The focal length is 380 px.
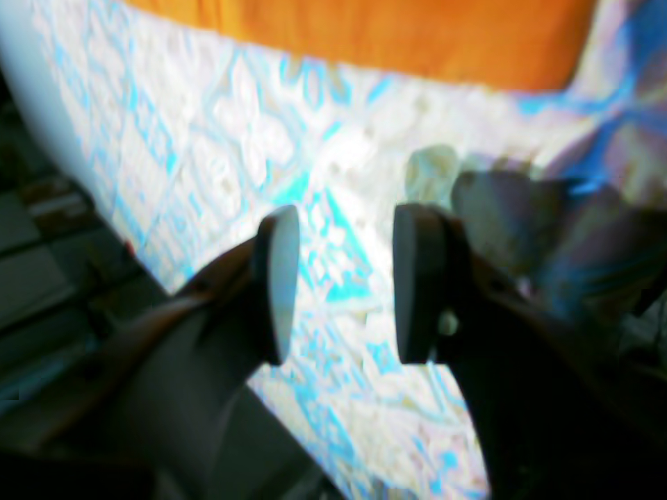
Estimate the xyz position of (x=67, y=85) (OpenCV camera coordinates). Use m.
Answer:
(-0.417, -0.258, 0.620)

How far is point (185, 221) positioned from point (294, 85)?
310mm

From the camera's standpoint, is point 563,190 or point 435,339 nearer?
point 435,339

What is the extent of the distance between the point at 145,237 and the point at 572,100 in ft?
2.233

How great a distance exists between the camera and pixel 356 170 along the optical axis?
0.194 metres

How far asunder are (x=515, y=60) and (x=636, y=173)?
0.048 meters

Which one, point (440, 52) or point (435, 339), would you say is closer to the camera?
point (435, 339)

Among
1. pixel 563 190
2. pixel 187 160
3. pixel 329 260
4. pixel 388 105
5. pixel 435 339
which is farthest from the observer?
pixel 187 160

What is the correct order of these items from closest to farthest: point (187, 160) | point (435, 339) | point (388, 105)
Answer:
point (435, 339) < point (388, 105) < point (187, 160)

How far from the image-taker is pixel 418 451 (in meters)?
0.269

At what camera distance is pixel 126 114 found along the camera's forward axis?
0.445 metres

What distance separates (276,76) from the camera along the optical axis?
0.209 metres

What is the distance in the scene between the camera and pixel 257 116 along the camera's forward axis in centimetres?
24.3

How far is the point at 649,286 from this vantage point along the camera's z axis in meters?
0.114

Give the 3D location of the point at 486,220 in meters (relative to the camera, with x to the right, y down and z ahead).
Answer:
(0.061, -0.012, 0.145)

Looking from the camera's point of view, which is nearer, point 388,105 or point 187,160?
point 388,105

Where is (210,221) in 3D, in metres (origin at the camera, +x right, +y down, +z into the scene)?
(-0.124, -0.029, 0.393)

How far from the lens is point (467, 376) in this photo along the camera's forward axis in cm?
9.0

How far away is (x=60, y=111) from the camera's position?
752mm

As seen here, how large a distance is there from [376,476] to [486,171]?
32.4 cm

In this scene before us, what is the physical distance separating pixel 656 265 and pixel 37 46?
2.889ft

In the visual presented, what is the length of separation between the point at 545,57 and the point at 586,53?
0.035 feet

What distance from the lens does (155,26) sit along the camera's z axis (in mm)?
290
